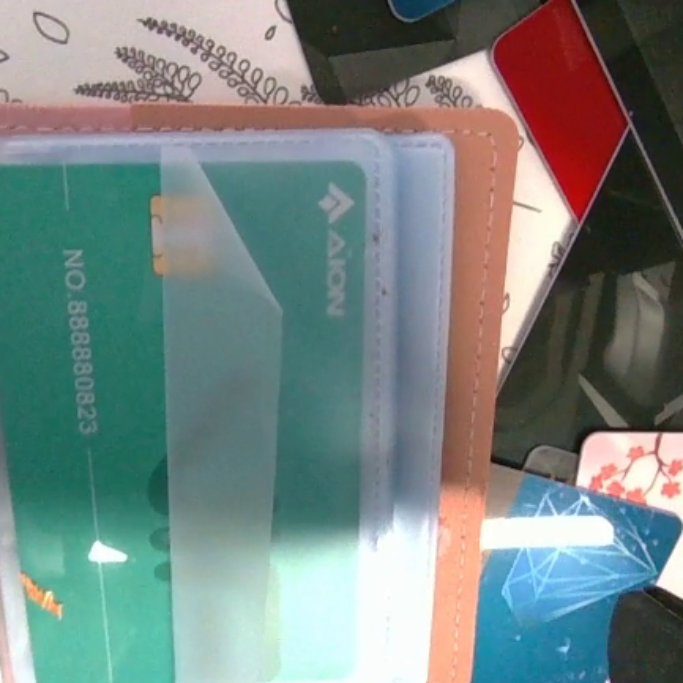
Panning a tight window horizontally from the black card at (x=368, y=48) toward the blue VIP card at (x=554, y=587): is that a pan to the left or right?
right

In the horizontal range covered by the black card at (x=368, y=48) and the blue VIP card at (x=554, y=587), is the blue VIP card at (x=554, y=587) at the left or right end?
right

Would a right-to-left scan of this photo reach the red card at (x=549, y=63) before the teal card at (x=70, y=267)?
yes

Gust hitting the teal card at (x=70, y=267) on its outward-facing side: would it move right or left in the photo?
right

